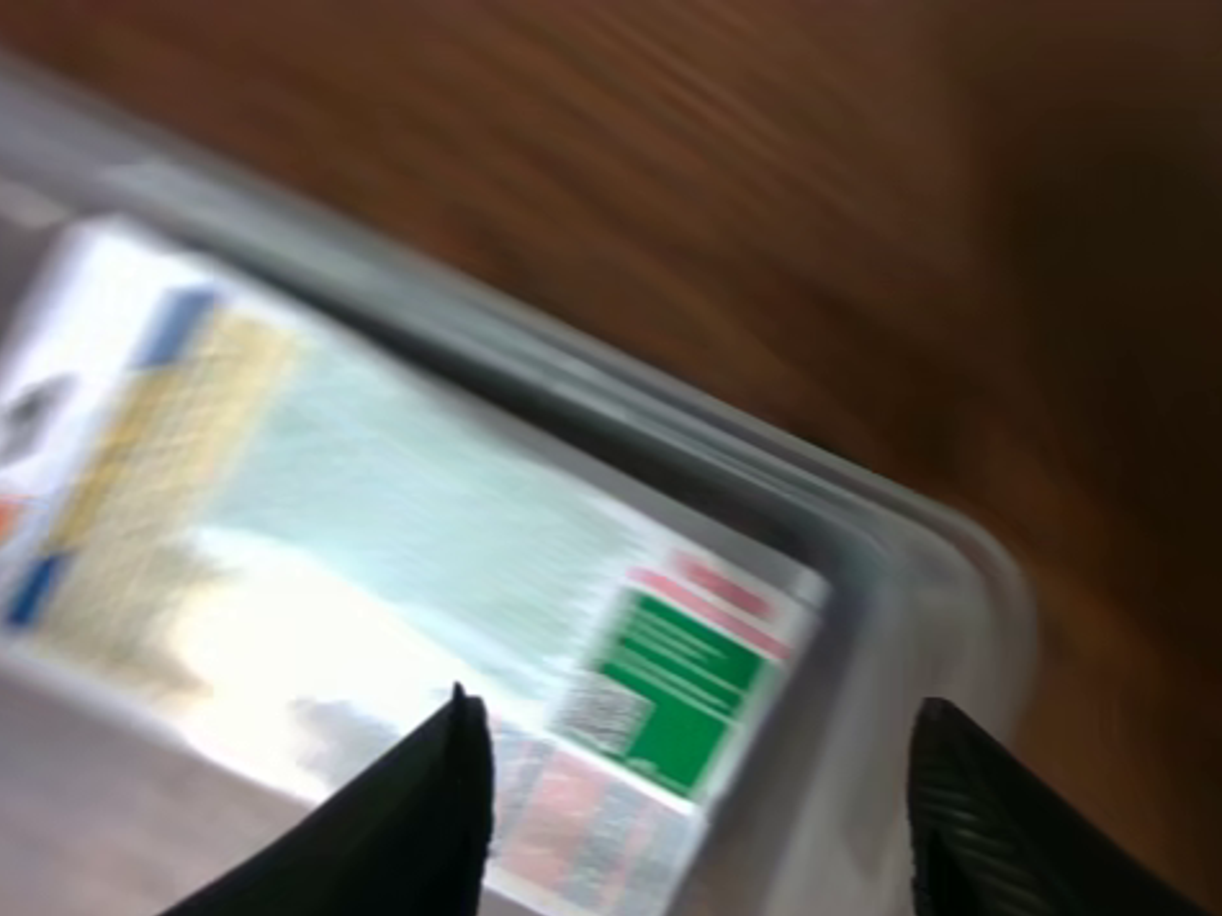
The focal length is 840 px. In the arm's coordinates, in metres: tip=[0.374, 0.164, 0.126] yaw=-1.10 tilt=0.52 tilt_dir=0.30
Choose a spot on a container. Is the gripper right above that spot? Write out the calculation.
Container: at (927, 618)
Spot straight below the gripper: (656, 639)
Offset right in the picture ≈ 0.078 m
Offset up in the picture ≈ 0.003 m
Picture right, in the arm's axes = (cos(yaw), sin(yaw)) = (cos(-1.10), sin(-1.10)) = (0.454, -0.891)
Picture up, in the arm's axes = (-sin(yaw), cos(yaw)) = (0.891, 0.454)
Move = offset right * picture right + offset up * picture up = 0.078 * (0.454, -0.891) + 0.003 * (0.891, 0.454) = (0.038, -0.068) m
New position = tip + move = (0.374, 0.164) + (0.038, -0.068) = (0.412, 0.096) m
Length of the move = sqrt(0.038^2 + (-0.068)^2) = 0.078 m
Lined up (within 0.02 m)? 0.078 >= 0.02, so no
